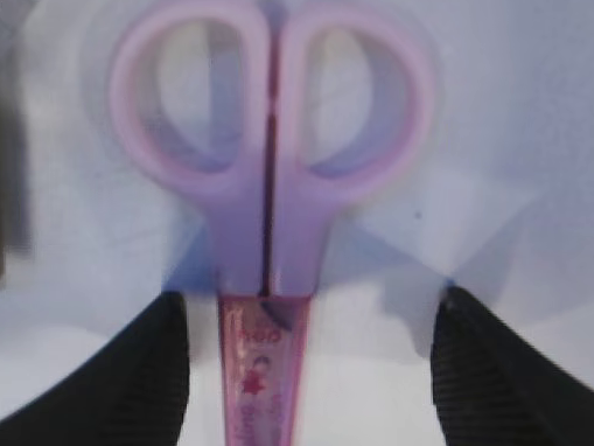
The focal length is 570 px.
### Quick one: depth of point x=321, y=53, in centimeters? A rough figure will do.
About 9 cm.

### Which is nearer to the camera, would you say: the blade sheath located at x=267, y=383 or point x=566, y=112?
Point x=566, y=112.

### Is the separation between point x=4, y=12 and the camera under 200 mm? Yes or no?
Yes.

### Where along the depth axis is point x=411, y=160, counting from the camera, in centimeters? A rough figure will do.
About 10 cm.

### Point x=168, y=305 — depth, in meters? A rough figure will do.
About 0.11 m.

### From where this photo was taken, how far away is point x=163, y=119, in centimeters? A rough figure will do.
About 10 cm.

